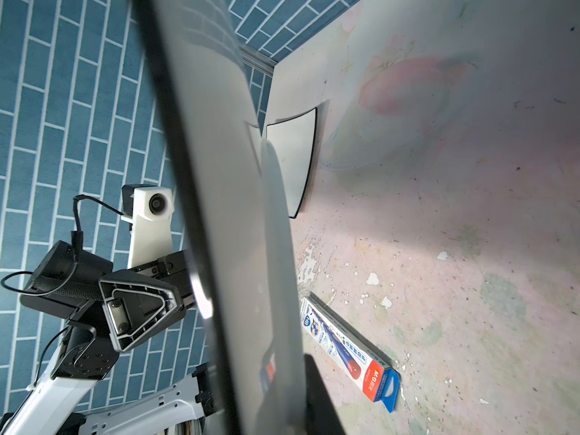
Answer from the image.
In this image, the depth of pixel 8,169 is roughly 50.5 centimeters.
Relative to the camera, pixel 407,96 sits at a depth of 36.8 centimeters.
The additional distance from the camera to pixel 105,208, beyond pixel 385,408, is 28.6 centimeters.
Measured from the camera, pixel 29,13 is 50.5 centimeters away.
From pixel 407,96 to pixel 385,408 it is 40.5 centimeters.
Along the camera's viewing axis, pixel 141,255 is 23.4 centimeters out.
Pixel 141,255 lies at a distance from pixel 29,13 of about 64.2 centimeters.
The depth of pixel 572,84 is 23.3 centimeters.
